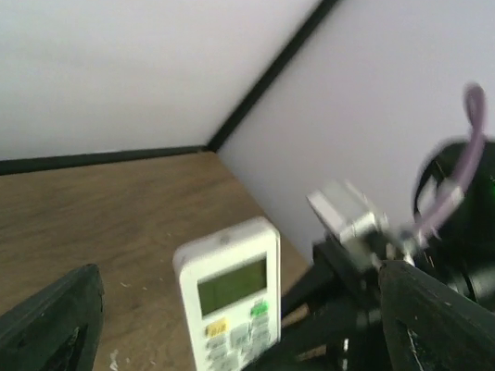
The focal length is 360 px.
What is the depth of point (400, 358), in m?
0.083
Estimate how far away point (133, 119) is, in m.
0.673
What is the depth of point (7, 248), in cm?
42.2
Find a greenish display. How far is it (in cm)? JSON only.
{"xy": [233, 283], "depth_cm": 18.4}
